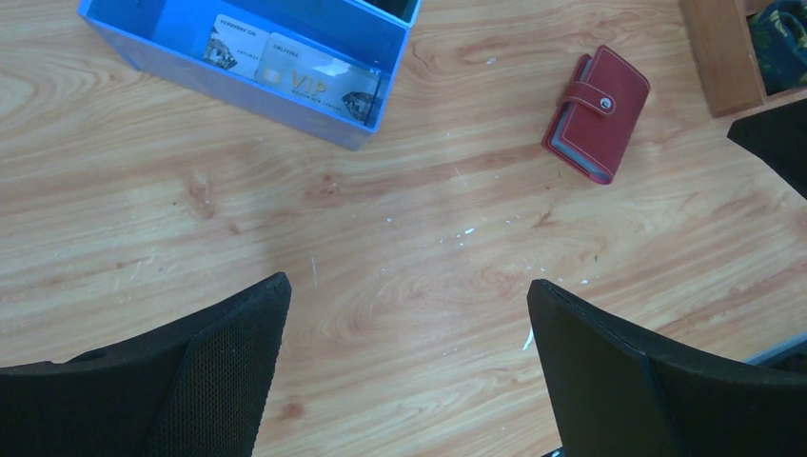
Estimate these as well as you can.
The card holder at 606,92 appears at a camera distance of 36.5 centimeters.
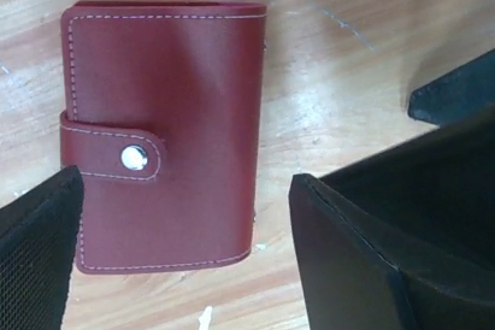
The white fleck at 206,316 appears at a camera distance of 24.8 centimeters.
